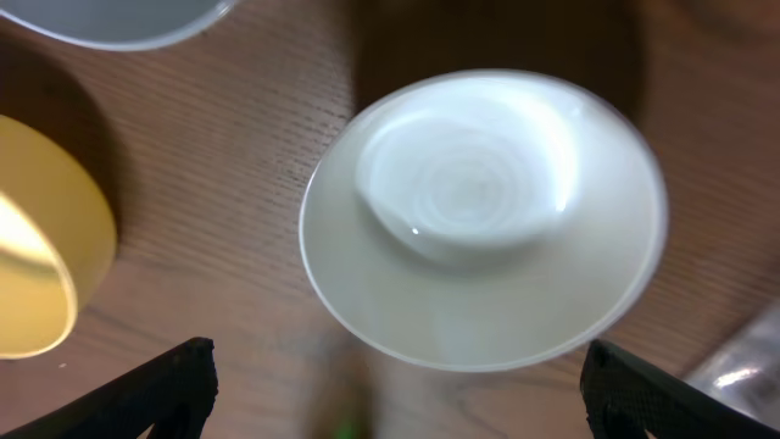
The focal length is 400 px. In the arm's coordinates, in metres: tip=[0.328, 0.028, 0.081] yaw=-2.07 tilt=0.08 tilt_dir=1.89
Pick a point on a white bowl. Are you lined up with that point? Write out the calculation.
White bowl: pixel (483, 211)
Spot straight below the gripper: (402, 195)
Offset right in the image ≈ 0.036 m
Offset up in the image ≈ -0.007 m
Image right, in the arm's axes = (cos(yaw), sin(yaw)) = (cos(-2.07), sin(-2.07)) = (-0.479, -0.878)
Image up, in the arm's axes = (-sin(yaw), cos(yaw)) = (0.878, -0.479)
Move = offset right × image right + offset up × image up = 0.036 × (-0.479, -0.878) + (-0.007) × (0.878, -0.479) = (-0.023, -0.028) m
New position = tip + move = (0.328, 0.028) + (-0.023, -0.028) = (0.305, 0.000) m
Distance to move = √((-0.023)² + (-0.028)²) = 0.036 m
Lined up (within 0.02 m)? 0.036 ≥ 0.02, so no
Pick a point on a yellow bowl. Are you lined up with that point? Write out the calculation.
Yellow bowl: pixel (57, 229)
Spot straight below the gripper: (402, 195)
Offset right in the image ≈ -0.133 m
Offset up in the image ≈ -0.003 m
Image right, in the arm's axes = (cos(yaw), sin(yaw)) = (cos(-2.07), sin(-2.07)) = (-0.479, -0.878)
Image up, in the arm's axes = (-sin(yaw), cos(yaw)) = (0.878, -0.479)
Move = offset right × image right + offset up × image up = -0.133 × (-0.479, -0.878) + (-0.003) × (0.878, -0.479) = (0.061, 0.118) m
New position = tip + move = (0.328, 0.028) + (0.061, 0.118) = (0.389, 0.146) m
Distance to move = √(0.061² + 0.118²) = 0.133 m
Lined up (within 0.02 m)? 0.133 ≥ 0.02, so no
